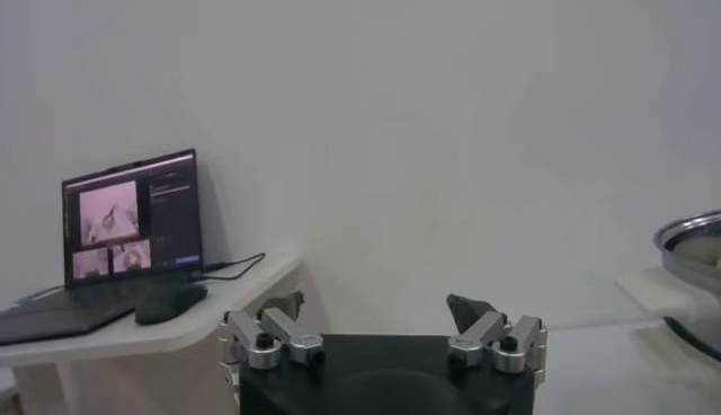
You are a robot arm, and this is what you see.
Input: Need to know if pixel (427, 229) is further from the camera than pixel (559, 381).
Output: yep
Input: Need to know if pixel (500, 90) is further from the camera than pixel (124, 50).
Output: nope
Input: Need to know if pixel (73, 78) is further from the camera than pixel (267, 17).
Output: yep
